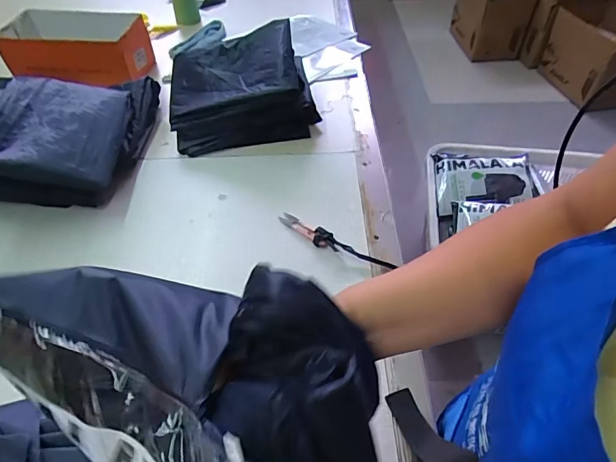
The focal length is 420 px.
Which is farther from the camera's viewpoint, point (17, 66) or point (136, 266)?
point (17, 66)

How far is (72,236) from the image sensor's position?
0.693 m

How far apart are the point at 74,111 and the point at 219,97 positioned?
0.257 m

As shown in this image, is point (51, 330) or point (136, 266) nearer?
point (51, 330)

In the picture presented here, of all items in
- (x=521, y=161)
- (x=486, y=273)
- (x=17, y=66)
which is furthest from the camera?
(x=521, y=161)

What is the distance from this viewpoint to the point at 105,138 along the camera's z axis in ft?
2.382

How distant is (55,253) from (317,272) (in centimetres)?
41.8

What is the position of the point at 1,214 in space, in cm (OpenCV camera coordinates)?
(-53.0, -2.9, 73.5)

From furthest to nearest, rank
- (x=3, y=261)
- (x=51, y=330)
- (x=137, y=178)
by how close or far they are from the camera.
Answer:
(x=137, y=178) > (x=3, y=261) > (x=51, y=330)

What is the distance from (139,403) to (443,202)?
1350 mm

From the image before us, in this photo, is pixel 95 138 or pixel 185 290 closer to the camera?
pixel 185 290

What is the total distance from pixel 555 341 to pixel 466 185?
1.342m

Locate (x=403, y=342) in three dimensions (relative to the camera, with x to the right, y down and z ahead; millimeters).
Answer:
(73, 85, 323)

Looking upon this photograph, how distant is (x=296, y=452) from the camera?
220mm

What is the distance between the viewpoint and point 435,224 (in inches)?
55.21

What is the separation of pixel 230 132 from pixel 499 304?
64.4 centimetres

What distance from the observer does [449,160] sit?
155.4 centimetres

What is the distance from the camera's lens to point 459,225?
140.8cm

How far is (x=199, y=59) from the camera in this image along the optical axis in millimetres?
876

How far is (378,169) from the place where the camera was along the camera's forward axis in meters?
0.815

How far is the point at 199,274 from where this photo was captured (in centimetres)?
65.9

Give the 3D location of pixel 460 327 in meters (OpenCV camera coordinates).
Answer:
(0.116, 0.074, 0.323)

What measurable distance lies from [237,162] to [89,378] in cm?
59.1
